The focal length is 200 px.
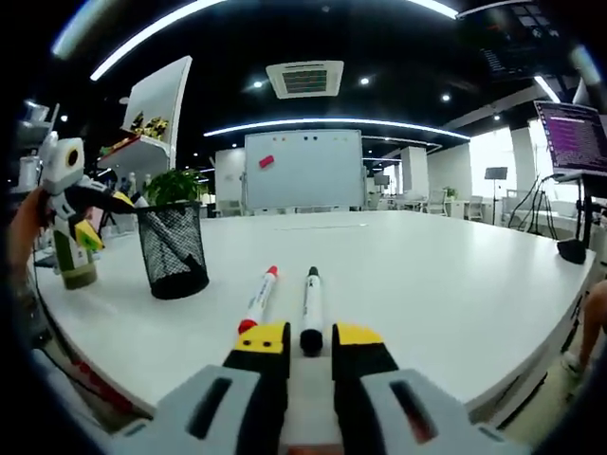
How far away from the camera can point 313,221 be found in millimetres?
814

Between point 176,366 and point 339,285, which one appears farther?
point 339,285

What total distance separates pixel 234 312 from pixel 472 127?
6.277 metres

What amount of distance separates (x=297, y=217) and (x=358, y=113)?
4.079m

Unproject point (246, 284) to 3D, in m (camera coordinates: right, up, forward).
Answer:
(-0.077, -0.065, 0.212)

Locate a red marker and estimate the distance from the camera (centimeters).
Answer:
(259, 297), 15.9 centimeters

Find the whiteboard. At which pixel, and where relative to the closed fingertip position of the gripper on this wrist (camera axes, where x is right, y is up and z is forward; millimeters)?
(302, 168), offset (-101, 489, 1288)

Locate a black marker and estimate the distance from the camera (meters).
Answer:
(310,300), 0.148 meters

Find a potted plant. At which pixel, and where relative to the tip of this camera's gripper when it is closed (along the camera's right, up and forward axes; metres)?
[176,183], offset (-0.679, 0.270, 0.661)

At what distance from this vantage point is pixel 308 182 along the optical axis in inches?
56.50

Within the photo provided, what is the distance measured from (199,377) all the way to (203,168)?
6.097 meters

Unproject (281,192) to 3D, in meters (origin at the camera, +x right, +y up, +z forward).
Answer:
(-0.243, 0.255, 1.444)

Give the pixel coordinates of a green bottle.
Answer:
(75, 262)

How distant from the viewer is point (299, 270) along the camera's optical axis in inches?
10.09

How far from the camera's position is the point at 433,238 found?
15.27 inches

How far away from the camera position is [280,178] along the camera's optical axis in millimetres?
1425

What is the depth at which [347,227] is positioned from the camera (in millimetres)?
596

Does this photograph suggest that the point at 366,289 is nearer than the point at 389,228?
Yes

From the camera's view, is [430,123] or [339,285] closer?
[339,285]

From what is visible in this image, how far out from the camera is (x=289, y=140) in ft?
4.531

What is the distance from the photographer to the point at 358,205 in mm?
1469

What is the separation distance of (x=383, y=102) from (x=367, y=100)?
370mm
